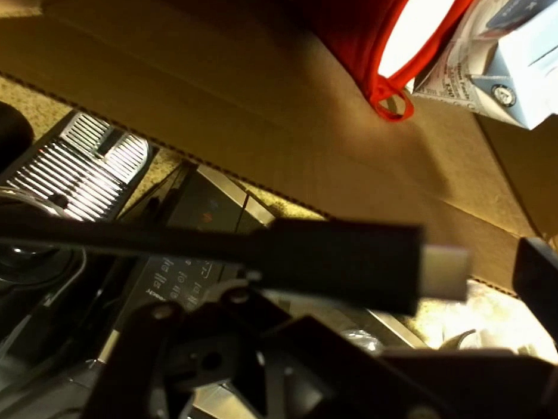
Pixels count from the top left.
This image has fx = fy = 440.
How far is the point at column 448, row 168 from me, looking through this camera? 287 mm
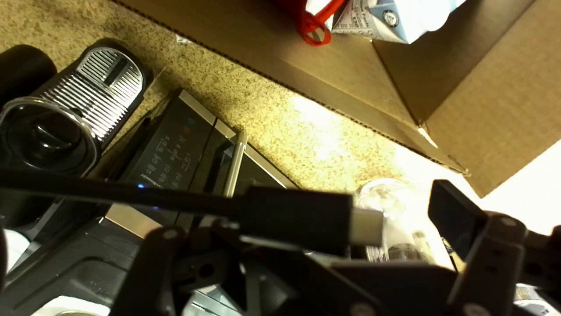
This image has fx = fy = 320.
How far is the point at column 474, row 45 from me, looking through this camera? 261 mm
